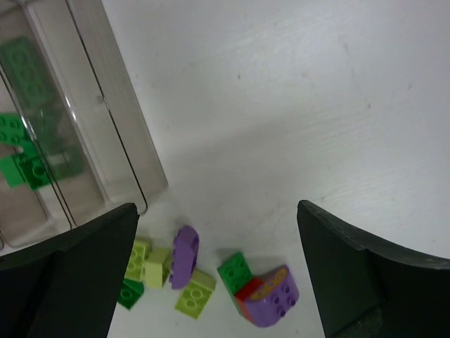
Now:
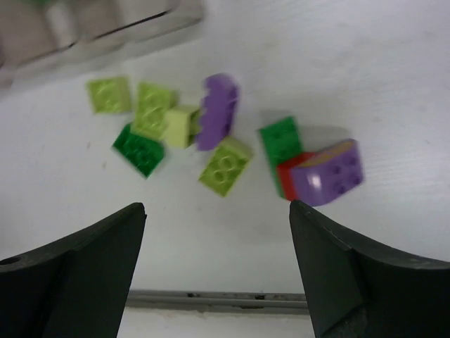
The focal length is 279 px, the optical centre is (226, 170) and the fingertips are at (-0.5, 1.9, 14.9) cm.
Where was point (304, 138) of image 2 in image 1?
[251, 266]
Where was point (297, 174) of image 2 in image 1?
[250, 306]
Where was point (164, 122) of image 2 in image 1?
[143, 268]
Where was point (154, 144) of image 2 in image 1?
[134, 283]
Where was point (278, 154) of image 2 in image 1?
[233, 287]
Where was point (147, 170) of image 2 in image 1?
[129, 303]
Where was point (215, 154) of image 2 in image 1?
[186, 288]
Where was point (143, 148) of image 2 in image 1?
[125, 287]
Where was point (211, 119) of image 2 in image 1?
[181, 264]
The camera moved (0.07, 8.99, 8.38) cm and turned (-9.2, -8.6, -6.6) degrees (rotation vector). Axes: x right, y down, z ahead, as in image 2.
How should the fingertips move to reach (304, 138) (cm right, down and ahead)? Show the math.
Same point in image 1: (251, 266)
Lens distortion: small
With the camera's turn undone = (251, 266) rotated by (9.2, 8.6, 6.6) degrees = (284, 224)
Disparity in y = 224 - 138 = 86 px
Pixels from centre = 224 - 170 = 54 px
Depth = (focal length * move down - pixels from centre * move ahead) / disparity = (279 * 8.99 - 54 * 8.38) / 86 = (2508.21 - 452.52) / 86 = 2055.69 / 86 = 23.9 cm
Right of the camera = (x - centre x) * depth / focal length = (304 - 226) * 23.9 / 279 = 6.7 cm
Down from the camera = (y - centre y) * depth / focal length = (138 - 170) * 23.9 / 279 = -2.7 cm
From the fingertips = (right, down, depth) - fingertips = (6.7, -2.7, 23.9) - (-0.5, 1.9, 14.9) = (7.2, -4.6, 9.0) cm
Is that point where the fingertips would close? no
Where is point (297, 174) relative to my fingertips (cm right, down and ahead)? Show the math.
Same point in image 1: (250, 306)
Lens distortion: small
With the camera's turn undone = (250, 306) rotated by (9.2, 8.6, 6.6) degrees = (277, 260)
Disparity in y = 260 - 174 = 86 px
Pixels from centre = 260 - 170 = 90 px
Depth = (focal length * move down - pixels from centre * move ahead) / disparity = (279 * 8.99 - 90 * 8.38) / 86 = (2508.21 - 754.2) / 86 = 1754.01 / 86 = 20.4 cm
Right of the camera = (x - centre x) * depth / focal length = (297 - 226) * 20.4 / 279 = 5.2 cm
Down from the camera = (y - centre y) * depth / focal length = (174 - 170) * 20.4 / 279 = 0.3 cm
From the fingertips = (right, down, depth) - fingertips = (5.2, 0.3, 20.4) - (-0.5, 1.9, 14.9) = (5.7, -1.6, 5.5) cm
Is that point where the fingertips would close? no
